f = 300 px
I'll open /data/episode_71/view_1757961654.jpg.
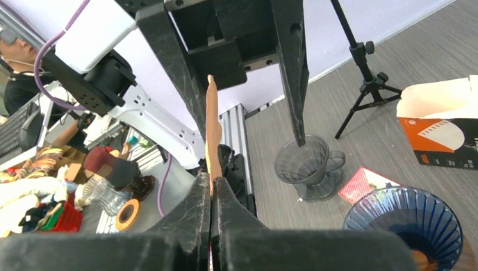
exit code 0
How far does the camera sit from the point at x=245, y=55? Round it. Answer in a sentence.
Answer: The camera is separated from the point at x=245, y=55 by 10 inches.
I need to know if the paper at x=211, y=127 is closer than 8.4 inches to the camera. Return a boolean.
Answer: true
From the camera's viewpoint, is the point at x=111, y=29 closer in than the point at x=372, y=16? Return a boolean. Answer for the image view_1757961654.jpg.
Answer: true
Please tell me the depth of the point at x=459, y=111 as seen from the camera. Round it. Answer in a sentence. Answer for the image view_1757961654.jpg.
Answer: Looking through the camera, the point at x=459, y=111 is about 15 inches away.
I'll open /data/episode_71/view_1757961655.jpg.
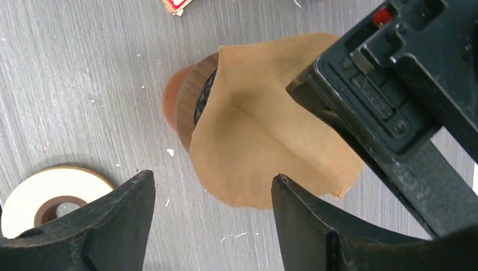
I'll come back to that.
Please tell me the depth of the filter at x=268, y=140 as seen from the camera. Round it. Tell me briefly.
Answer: The depth of the filter at x=268, y=140 is 8 inches.
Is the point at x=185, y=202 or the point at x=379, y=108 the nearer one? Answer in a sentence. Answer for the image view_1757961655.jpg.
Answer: Between the point at x=185, y=202 and the point at x=379, y=108, the lens is nearest to the point at x=379, y=108.
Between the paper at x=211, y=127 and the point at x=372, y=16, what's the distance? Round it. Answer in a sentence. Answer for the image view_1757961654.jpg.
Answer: The direct distance between the paper at x=211, y=127 and the point at x=372, y=16 works out to 29 inches.
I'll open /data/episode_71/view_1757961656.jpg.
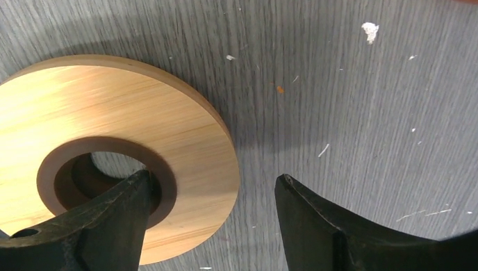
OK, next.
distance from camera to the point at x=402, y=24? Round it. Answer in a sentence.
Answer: From where the picture was taken, the point at x=402, y=24 is about 5 inches away.
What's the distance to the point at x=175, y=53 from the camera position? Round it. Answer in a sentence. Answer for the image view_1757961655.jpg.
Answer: Relative to the camera, the point at x=175, y=53 sits at a depth of 13 inches.
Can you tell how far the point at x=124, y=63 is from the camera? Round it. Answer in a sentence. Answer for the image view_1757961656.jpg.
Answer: The z-distance from the camera to the point at x=124, y=63 is 4 inches.
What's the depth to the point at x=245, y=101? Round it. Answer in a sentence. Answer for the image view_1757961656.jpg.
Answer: The range from the camera to the point at x=245, y=101 is 6 inches.
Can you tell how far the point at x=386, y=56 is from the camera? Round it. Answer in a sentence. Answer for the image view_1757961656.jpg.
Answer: From the lens, the point at x=386, y=56 is about 6 inches away.
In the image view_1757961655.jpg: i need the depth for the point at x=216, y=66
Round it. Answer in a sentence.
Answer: The z-distance from the camera to the point at x=216, y=66 is 8 inches.
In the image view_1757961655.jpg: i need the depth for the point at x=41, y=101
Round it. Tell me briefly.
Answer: The point at x=41, y=101 sits 12 inches from the camera.
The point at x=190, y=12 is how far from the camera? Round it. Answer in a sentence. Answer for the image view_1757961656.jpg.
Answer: The distance between the lens and the point at x=190, y=12 is 5 inches.
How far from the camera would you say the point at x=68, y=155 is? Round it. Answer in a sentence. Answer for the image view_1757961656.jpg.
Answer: The distance from the camera to the point at x=68, y=155 is 5 inches.
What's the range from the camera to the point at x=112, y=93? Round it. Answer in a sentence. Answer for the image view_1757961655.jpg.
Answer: From where the picture was taken, the point at x=112, y=93 is about 13 inches away.
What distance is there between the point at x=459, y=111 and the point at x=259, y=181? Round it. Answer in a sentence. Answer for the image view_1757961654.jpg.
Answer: The distance of the point at x=459, y=111 from the point at x=259, y=181 is about 16 inches.
